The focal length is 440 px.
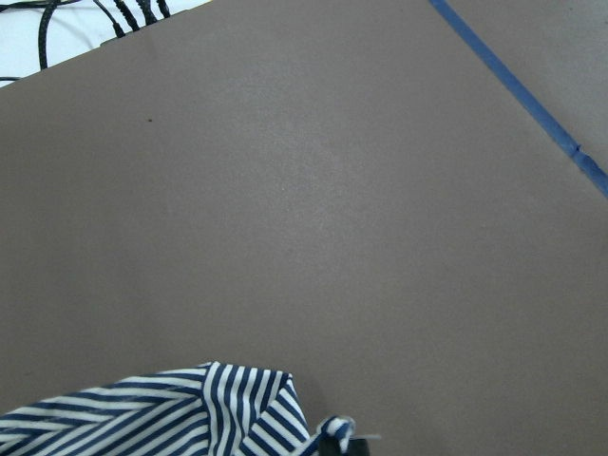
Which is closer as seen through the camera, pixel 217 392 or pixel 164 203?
pixel 217 392

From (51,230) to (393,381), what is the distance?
0.672 feet

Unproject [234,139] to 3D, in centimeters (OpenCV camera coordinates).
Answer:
(-4.4, -5.4, 27.2)

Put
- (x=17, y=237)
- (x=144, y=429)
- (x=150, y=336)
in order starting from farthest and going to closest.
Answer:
(x=17, y=237) → (x=150, y=336) → (x=144, y=429)

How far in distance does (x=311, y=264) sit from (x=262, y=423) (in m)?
0.082

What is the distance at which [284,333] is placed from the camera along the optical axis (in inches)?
8.75

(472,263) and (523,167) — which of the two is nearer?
(472,263)

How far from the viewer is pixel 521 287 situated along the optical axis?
0.227m

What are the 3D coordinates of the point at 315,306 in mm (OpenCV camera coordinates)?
(6, 41, 227)

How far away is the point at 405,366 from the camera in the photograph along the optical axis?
0.214 m

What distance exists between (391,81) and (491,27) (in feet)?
0.276

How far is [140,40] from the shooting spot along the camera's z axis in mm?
308

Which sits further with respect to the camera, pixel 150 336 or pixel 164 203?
pixel 164 203

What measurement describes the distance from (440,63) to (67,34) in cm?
37.9

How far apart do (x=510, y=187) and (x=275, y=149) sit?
0.138 meters

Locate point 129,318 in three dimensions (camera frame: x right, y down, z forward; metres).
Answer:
(-0.091, 0.048, 0.228)

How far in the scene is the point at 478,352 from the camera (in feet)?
0.707

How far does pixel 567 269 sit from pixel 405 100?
0.136m

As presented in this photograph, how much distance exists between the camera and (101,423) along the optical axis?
20.7 cm

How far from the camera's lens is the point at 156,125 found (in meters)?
0.279

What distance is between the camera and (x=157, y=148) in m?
0.271

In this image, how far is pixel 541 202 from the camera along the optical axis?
246mm

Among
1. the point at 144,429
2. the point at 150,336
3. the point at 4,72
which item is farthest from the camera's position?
the point at 4,72
